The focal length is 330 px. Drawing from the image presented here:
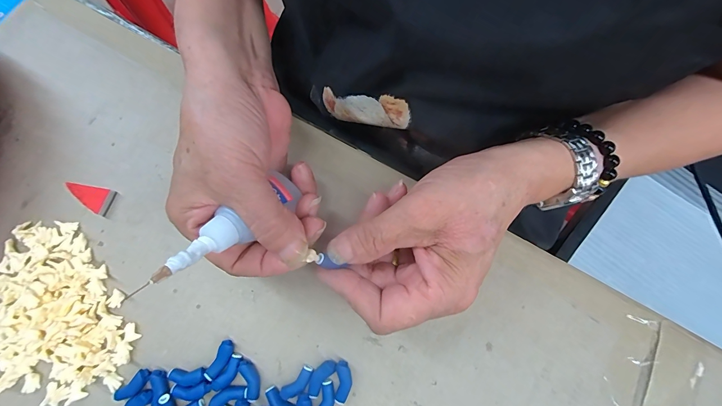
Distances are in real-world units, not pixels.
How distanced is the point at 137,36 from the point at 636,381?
17.88 inches

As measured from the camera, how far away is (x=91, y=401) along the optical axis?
0.690 ft

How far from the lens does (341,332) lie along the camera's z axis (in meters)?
0.22

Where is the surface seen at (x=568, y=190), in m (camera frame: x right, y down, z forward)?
(0.120, -0.007, 0.190)

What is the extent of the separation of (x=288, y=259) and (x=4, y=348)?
0.685 ft

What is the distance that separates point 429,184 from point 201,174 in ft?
0.38

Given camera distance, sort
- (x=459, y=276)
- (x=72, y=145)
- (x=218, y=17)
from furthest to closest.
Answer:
(x=72, y=145)
(x=218, y=17)
(x=459, y=276)

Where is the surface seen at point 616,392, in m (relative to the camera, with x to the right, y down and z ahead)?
(0.161, 0.120, 0.208)

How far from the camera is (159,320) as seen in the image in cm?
22.2

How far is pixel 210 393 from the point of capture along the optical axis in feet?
0.69

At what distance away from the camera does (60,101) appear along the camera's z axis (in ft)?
0.85

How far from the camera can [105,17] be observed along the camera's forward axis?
0.945ft

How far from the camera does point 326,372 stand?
207mm

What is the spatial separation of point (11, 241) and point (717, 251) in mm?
742

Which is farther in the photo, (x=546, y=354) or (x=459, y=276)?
(x=546, y=354)

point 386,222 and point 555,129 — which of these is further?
point 555,129

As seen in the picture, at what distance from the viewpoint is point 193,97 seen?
167 mm

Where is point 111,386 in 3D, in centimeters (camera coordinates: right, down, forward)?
(-16.0, 11.8, 21.2)

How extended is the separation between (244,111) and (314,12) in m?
0.08

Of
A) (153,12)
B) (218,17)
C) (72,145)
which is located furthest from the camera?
(153,12)

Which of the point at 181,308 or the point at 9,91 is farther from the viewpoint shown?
the point at 9,91

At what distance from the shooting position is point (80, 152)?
9.75 inches

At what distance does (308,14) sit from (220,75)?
0.08 meters
